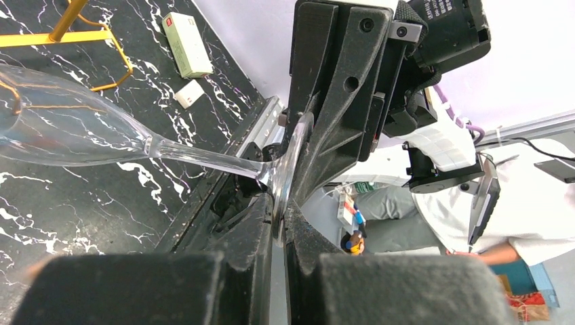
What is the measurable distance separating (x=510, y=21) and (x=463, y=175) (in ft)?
1.043

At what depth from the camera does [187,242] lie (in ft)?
1.566

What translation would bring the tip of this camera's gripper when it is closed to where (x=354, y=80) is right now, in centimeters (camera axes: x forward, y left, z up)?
(2.2, -4.5, 6.8)

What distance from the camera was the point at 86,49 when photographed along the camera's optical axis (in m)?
0.417

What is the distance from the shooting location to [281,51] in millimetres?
692

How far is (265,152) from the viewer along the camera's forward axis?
1.756 feet

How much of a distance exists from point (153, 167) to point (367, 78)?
15.05 inches

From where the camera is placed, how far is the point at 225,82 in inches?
25.47

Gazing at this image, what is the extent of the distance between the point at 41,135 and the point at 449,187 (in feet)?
1.768

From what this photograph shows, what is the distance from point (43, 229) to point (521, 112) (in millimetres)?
876

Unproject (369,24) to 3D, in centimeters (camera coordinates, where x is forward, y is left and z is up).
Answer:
(16.4, -4.9, 7.9)

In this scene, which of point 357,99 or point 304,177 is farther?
point 357,99

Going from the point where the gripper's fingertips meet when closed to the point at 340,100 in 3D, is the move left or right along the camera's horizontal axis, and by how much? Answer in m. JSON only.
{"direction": "right", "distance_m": 0.036}

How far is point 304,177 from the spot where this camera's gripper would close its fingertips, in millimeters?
21

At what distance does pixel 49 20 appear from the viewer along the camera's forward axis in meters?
0.388

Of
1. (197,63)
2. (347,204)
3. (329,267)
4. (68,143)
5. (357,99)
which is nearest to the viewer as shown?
(329,267)

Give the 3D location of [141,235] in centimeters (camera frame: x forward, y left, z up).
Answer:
(41.7, 20.2, -10.0)

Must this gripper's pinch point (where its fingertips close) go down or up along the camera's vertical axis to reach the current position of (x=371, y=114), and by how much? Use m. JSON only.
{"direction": "up", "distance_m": 0.052}

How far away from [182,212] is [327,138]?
0.368 meters

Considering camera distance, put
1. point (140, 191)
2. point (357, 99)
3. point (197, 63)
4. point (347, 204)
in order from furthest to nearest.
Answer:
point (347, 204), point (197, 63), point (140, 191), point (357, 99)

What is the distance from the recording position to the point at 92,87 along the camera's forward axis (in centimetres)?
41.1

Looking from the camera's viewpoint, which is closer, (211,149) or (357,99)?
(357,99)

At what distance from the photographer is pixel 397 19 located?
17.9cm

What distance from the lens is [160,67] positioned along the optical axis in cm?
51.6

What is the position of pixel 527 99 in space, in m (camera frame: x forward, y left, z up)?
(0.614, -0.521, 0.141)

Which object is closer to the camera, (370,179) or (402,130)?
(402,130)

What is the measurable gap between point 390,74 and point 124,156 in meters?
0.171
